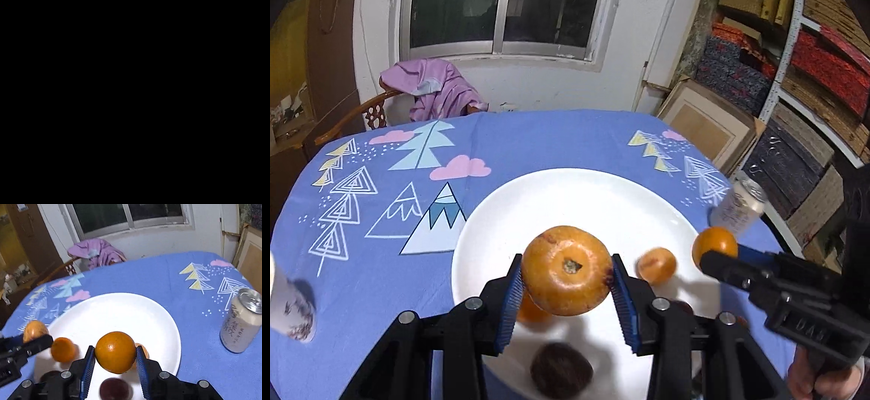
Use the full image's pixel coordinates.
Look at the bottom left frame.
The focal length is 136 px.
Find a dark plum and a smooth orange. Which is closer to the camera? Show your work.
Dark plum: pixel (114, 390), depth ≈ 14.2 cm
Smooth orange: pixel (115, 351), depth ≈ 10.7 cm
Depths: 10.7 < 14.2
Closer to the camera: smooth orange
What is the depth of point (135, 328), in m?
0.245
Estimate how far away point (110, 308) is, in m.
0.287
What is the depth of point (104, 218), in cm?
108.7
